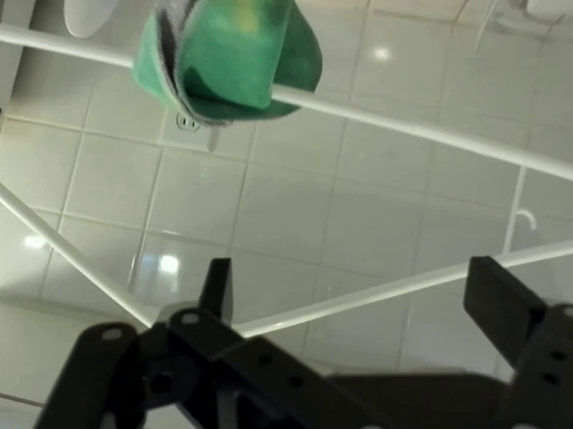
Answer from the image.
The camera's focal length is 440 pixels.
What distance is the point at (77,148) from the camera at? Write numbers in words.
Fifty-five centimetres.

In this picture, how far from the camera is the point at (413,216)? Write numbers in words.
Fifty-three centimetres.

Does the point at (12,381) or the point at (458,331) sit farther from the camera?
The point at (458,331).

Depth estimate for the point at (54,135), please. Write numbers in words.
Fifty-six centimetres.

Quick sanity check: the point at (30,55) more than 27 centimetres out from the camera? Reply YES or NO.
YES.

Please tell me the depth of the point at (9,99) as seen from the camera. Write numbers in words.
Fifty-six centimetres.

